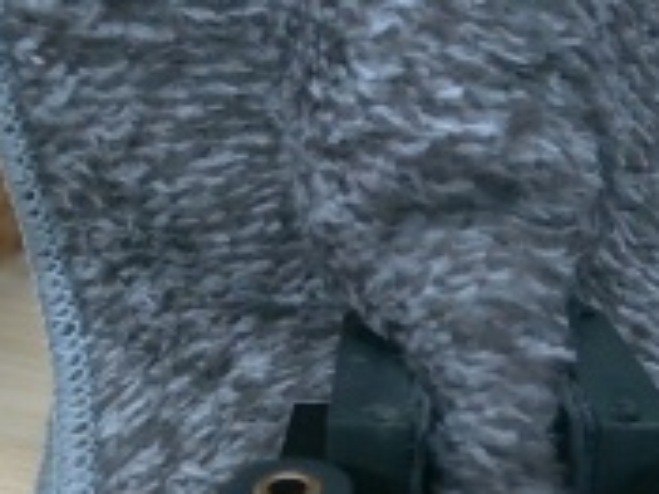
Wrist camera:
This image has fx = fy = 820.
What distance is there between the grey fluffy cloth located at x=393, y=118 and the spot at pixel x=623, y=156?
A: 9.4 cm B: 16.3 cm C: 5.4 cm D: 3.1 cm
D: 3.1 cm
Guess how far the grey fluffy cloth located at x=393, y=118 is from the lens.
A: 8.3 cm B: 4.4 cm
A: 8.3 cm
Estimate the camera's range to the spot at pixel x=453, y=480.
A: 5.0 cm B: 13.1 cm C: 8.0 cm
C: 8.0 cm
depth of the spot at pixel x=476, y=96
A: 8.1 cm B: 17.0 cm C: 35.8 cm D: 75.2 cm
A: 8.1 cm
Next, the distance between the spot at pixel x=333, y=265 and the spot at pixel x=208, y=148.
A: 0.2 cm B: 2.0 cm C: 0.9 cm D: 0.4 cm
B: 2.0 cm
